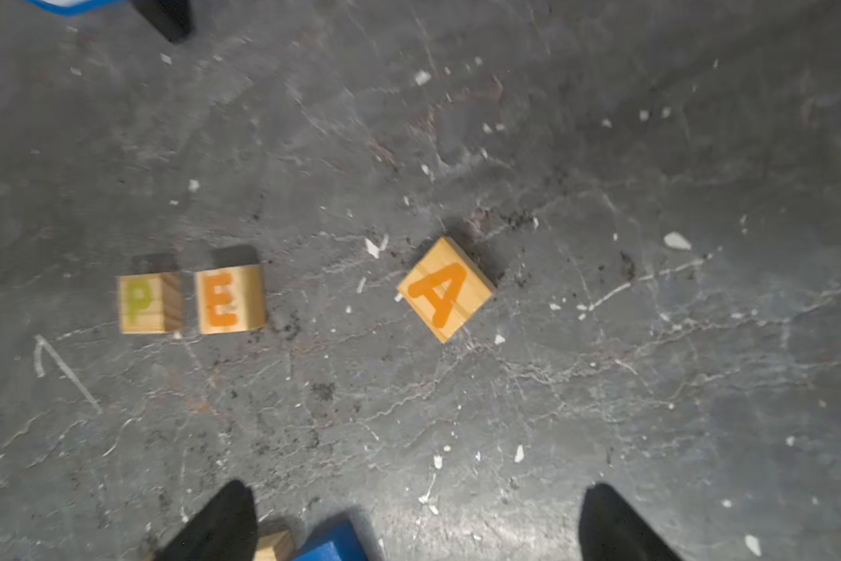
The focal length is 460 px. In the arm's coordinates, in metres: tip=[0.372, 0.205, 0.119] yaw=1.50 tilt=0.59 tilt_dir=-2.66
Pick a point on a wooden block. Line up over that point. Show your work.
Wooden block: pixel (445, 288)
Going straight down, the gripper lands at: (511, 376)
Error right in the picture ≈ -0.025 m
Error up in the picture ≈ 0.035 m
Picture right, in the arm's axes = (cos(yaw), sin(yaw)) = (cos(1.50), sin(1.50)) = (0.071, 0.997)
Picture up, in the arm's axes = (-sin(yaw), cos(yaw)) = (-0.997, 0.071)
Move = error right * picture right + error up * picture up = -0.025 * (0.071, 0.997) + 0.035 * (-0.997, 0.071) = (-0.037, -0.022) m
New position = tip + move = (0.372, 0.205) + (-0.037, -0.022) = (0.335, 0.183) m
Length of the move = sqrt((-0.037)^2 + (-0.022)^2) = 0.043 m
Already lined up (within 0.02 m)? 0.043 >= 0.02, so no
